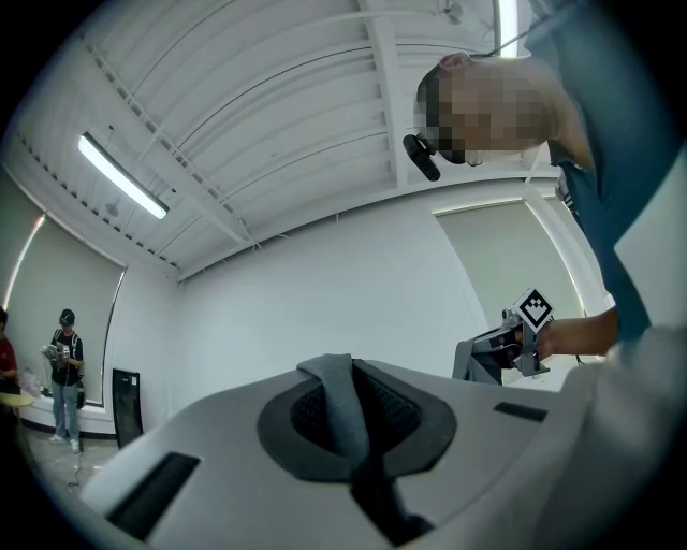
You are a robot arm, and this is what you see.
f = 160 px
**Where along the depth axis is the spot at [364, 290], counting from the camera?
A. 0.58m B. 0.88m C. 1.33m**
C

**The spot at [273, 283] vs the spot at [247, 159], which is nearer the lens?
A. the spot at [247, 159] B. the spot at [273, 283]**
A

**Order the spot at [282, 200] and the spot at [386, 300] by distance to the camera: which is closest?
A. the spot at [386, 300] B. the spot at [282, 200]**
A

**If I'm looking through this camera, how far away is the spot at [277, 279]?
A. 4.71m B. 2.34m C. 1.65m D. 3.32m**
C

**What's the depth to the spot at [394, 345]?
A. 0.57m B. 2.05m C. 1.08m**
C

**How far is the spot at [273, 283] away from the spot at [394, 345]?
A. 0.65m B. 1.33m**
B

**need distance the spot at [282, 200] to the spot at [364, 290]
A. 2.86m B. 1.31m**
B

